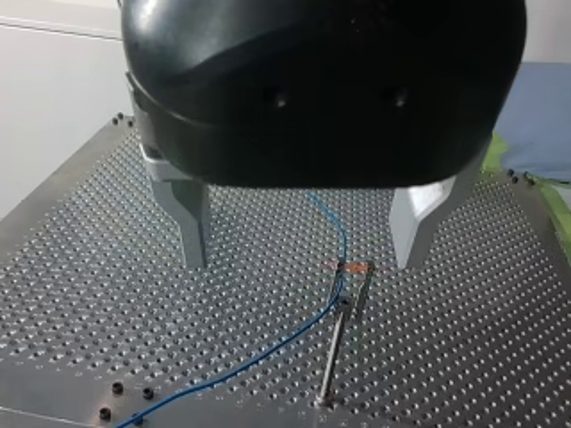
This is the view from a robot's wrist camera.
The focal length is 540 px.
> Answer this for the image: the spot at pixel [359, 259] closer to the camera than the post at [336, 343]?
No.
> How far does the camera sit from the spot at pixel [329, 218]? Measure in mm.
837mm.
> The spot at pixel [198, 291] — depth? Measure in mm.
648mm.
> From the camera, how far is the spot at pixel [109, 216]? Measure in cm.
76.7cm.
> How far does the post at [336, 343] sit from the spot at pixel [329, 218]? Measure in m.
0.364m.
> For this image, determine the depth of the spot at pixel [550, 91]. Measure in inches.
51.8in.
